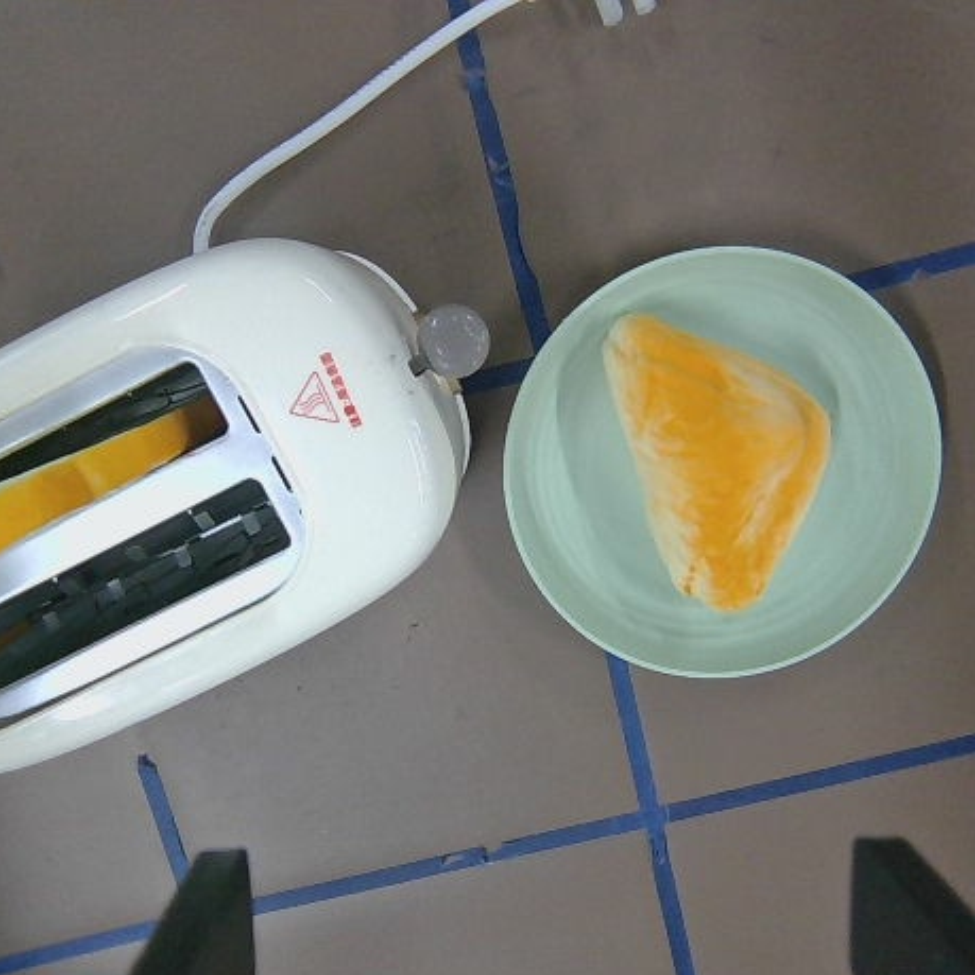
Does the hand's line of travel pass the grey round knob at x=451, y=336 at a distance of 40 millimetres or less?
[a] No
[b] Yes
[a]

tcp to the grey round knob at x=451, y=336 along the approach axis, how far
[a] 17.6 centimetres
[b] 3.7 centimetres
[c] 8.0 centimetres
[a]

